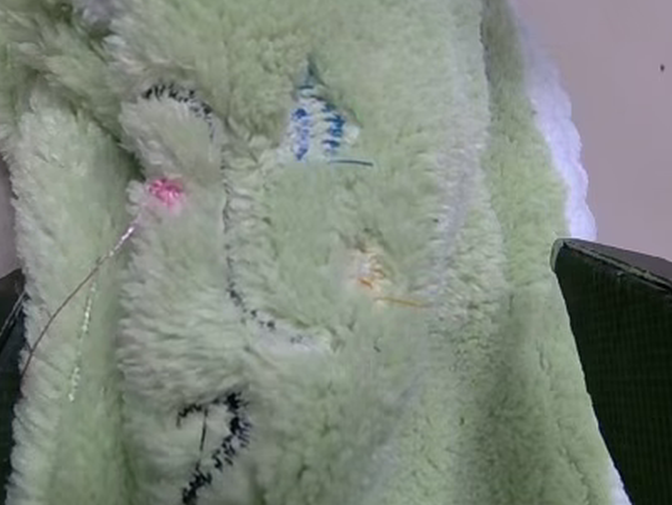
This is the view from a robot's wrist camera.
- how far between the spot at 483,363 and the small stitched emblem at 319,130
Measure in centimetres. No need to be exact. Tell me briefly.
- Estimated: 6cm.
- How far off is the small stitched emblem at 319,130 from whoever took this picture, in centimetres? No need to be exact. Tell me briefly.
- Depth: 7cm.
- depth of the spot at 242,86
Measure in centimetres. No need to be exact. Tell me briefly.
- Somewhere near 7cm.
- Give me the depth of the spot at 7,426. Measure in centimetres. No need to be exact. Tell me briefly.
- Its depth is about 6cm.
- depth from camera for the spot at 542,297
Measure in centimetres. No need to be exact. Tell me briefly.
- The spot at 542,297 sits about 12cm away.
